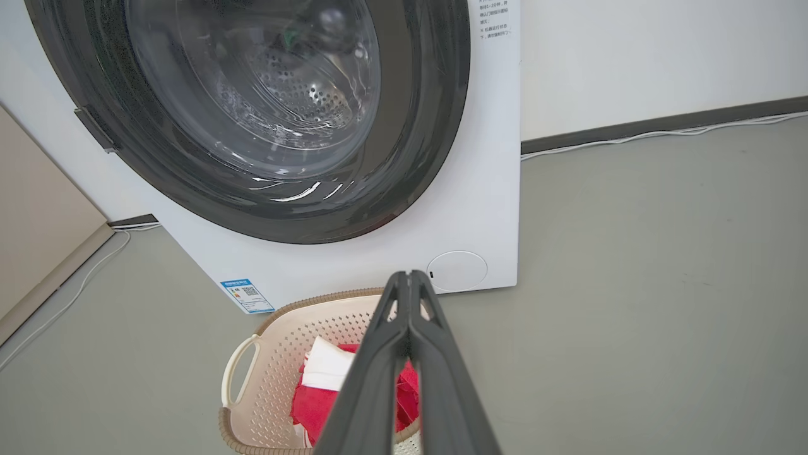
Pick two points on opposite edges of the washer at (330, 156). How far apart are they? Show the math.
Actual span: about 54.5 cm
Endpoints: (119, 156), (519, 156)
Apparent span = 519 - 119 = 400 px
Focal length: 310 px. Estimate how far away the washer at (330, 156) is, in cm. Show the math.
Distance from the camera = focal length * actual span / apparent span = 310 * 54.5 / 400 = 42.2 cm
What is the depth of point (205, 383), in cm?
60.7
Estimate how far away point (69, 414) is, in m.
0.635
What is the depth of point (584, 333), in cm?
49.6
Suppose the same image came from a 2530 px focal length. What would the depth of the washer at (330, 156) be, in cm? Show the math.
Distance from the camera = focal length * actual span / apparent span = 2530 * 54.5 / 400 = 344.7 cm
